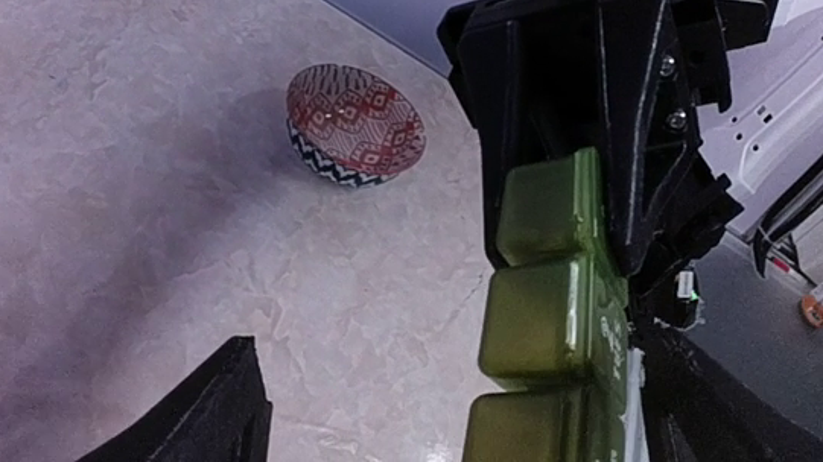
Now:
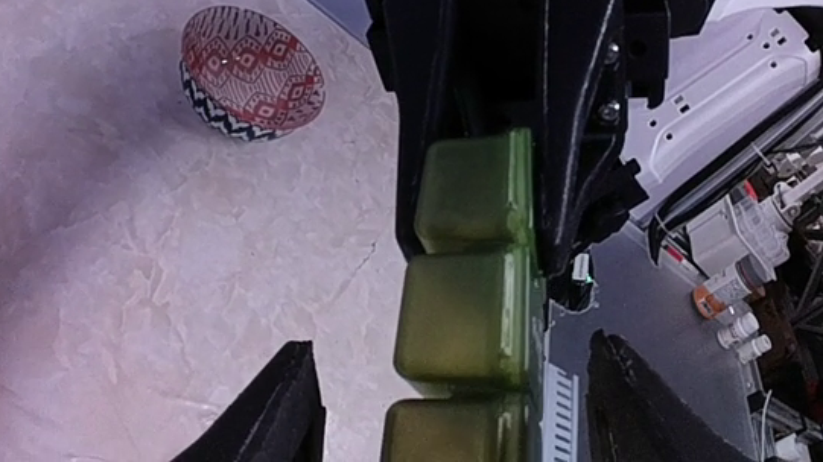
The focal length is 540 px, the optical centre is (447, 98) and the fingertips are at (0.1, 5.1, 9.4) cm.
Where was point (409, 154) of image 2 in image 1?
[492, 180]
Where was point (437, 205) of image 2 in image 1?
[515, 223]
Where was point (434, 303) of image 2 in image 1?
[512, 308]
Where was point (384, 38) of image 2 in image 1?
[462, 80]
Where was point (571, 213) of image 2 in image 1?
[642, 216]
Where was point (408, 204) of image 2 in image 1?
[491, 224]
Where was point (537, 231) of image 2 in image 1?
[608, 236]
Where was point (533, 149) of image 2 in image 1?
[598, 163]
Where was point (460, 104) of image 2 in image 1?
[539, 132]
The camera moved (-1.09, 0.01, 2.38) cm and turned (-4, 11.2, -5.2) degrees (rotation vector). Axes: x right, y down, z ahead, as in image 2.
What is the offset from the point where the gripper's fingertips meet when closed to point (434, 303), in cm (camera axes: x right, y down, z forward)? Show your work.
In image 1: (512, 308)
Lens distortion: small
With the camera's turn undone = (512, 308) rotated by (4, -11.2, 5.2) degrees = (389, 266)
Shift in x = 389 - 434 = -45 px
Pixels from centre = 389 - 447 = -58 px
Depth = (focal length * move right - pixels from centre * move ahead) / shift = (540 * (-1.09) - (-58) * 2.38) / (-45) = (-588.6 - (-138.04)) / (-45) = -450.56 / (-45) = 10.0 cm
Right of the camera ≈ -0.3 cm
Down from the camera ≈ 4.0 cm
From the fingertips = (right, down, depth) - fingertips = (-0.3, 4.0, 10.0) - (0.1, 5.1, 9.4) = (-0.4, -1.1, 0.6) cm
Between the fingers? maybe
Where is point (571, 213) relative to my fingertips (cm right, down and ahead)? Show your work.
In image 1: (642, 216)
Lens distortion: too large to triangulate
Estimated depth ≈ 11.7 cm
Right of the camera ≈ 2.8 cm
Down from the camera ≈ 2.6 cm
From the fingertips = (right, down, depth) - fingertips = (2.8, 2.6, 11.7) - (0.1, 5.1, 9.4) = (2.7, -2.5, 2.3) cm
Between the fingers? no
